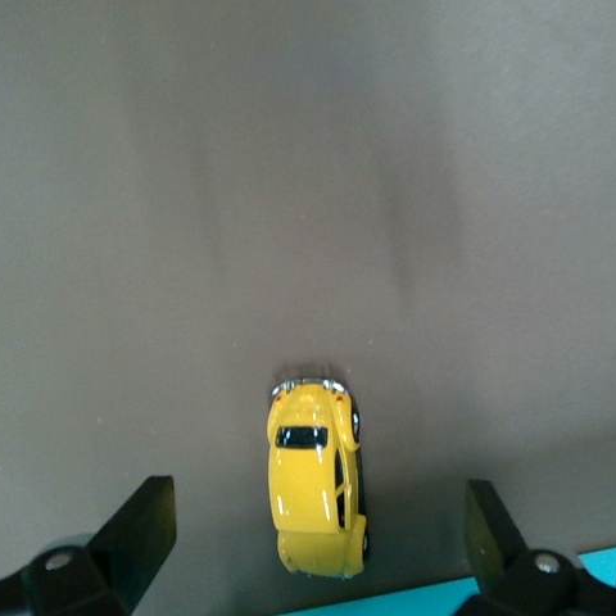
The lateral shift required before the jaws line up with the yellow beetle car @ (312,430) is 11 mm to the left.
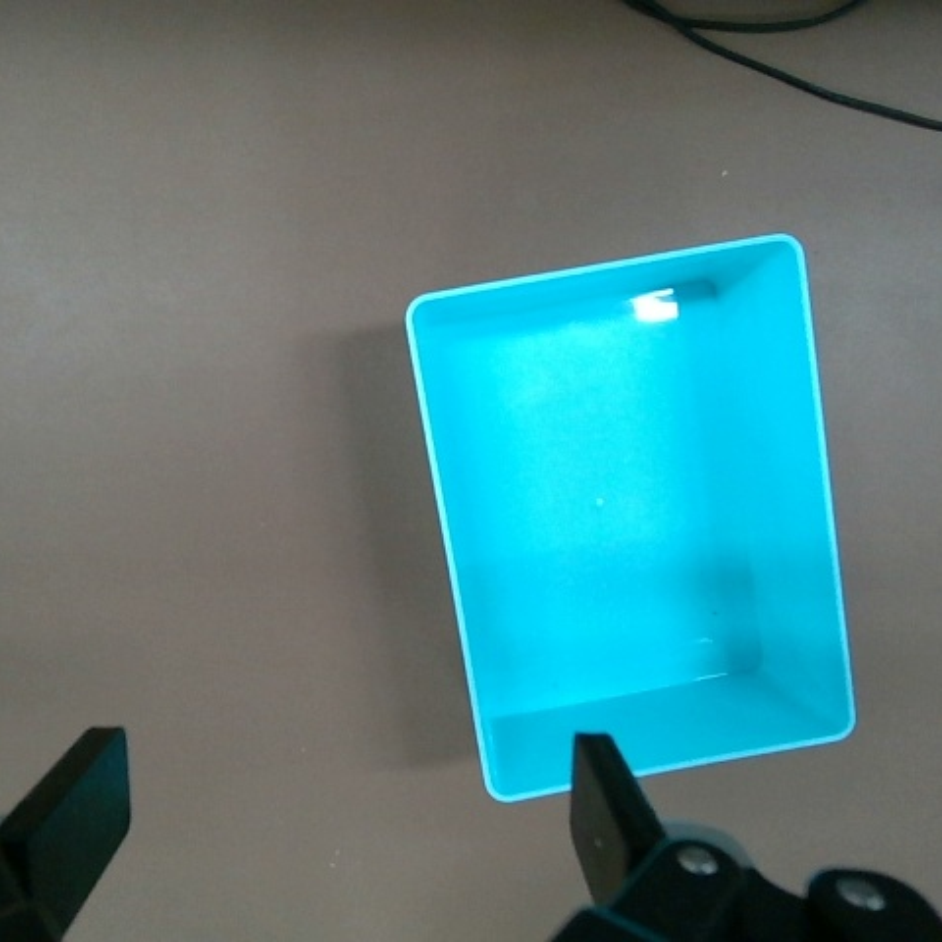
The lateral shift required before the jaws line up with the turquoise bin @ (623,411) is 172 mm to the right.
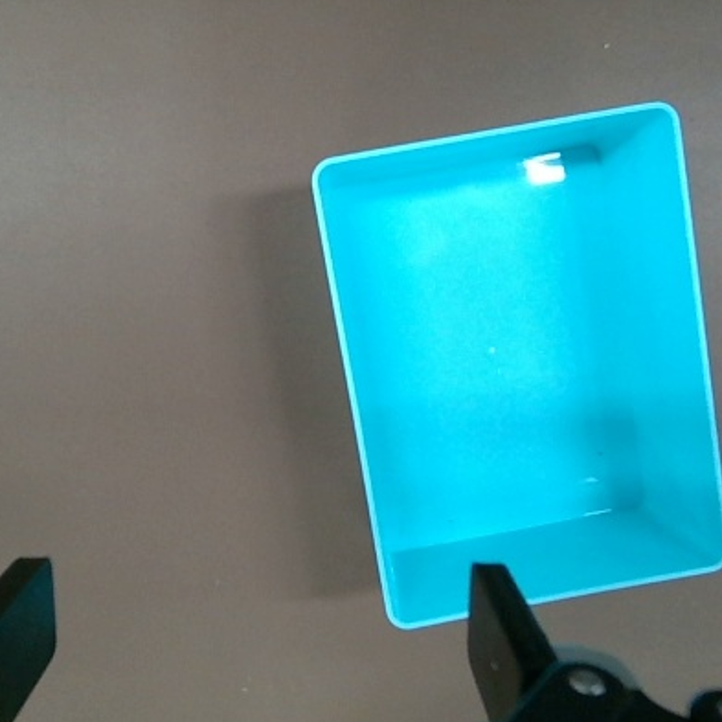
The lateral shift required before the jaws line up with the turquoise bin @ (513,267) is 171 mm to the right.
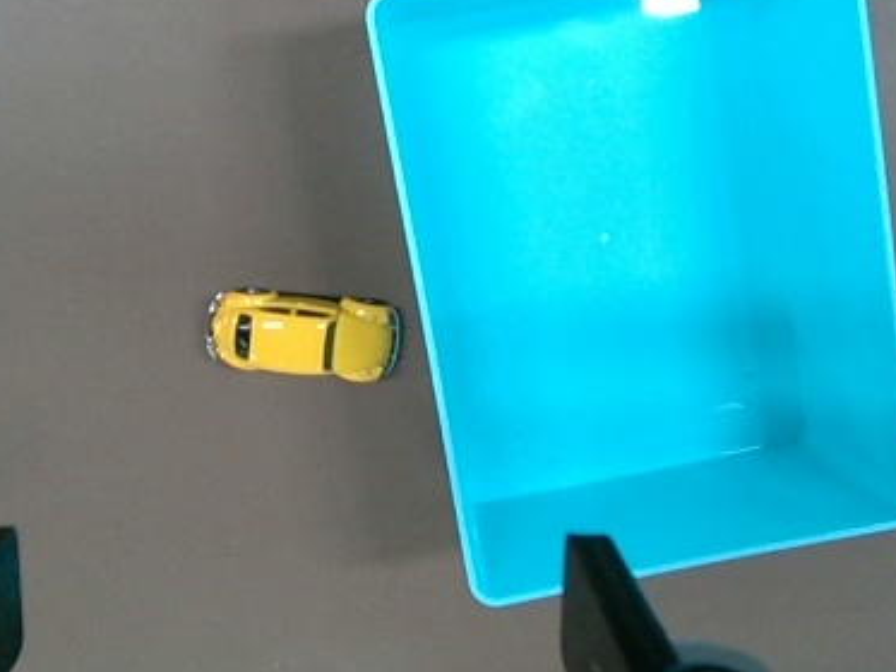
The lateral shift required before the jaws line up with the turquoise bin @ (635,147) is 178 mm to the right.
